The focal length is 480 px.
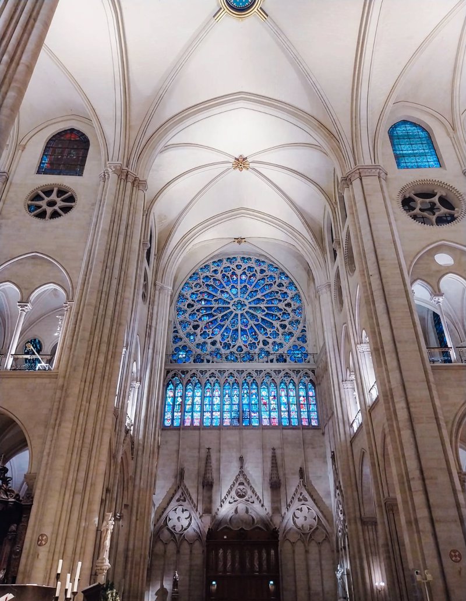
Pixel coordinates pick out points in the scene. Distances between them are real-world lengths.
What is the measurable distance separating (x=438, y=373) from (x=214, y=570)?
1177 cm

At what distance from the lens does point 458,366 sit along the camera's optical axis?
36.9 ft

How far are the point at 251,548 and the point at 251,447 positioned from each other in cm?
394

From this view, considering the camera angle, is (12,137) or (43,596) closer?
(43,596)

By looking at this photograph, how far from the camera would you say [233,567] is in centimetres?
1764

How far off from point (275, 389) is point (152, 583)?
9124mm

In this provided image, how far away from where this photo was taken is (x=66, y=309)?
12.4 m

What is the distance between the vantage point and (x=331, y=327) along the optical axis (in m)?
19.2

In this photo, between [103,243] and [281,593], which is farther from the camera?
[281,593]

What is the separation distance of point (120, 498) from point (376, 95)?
1492cm

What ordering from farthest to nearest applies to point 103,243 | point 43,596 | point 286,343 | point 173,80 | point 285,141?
point 286,343 > point 285,141 > point 173,80 > point 103,243 > point 43,596

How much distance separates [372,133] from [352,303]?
5345 millimetres

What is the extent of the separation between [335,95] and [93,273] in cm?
940

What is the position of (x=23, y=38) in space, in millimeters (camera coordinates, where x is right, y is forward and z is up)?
(-2991, 6832, 3735)

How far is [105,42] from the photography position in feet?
46.1

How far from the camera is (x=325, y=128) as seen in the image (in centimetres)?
1534

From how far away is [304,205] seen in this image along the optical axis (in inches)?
808

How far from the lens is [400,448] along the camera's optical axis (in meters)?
9.84

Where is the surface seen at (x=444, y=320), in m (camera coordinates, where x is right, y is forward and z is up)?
(5.63, 12.71, -0.54)

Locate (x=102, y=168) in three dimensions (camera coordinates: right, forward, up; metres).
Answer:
(-4.02, 14.72, 4.05)

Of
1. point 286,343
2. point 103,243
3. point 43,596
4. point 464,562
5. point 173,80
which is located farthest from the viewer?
point 286,343

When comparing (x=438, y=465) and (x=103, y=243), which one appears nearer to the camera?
(x=438, y=465)

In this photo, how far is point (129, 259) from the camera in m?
13.0
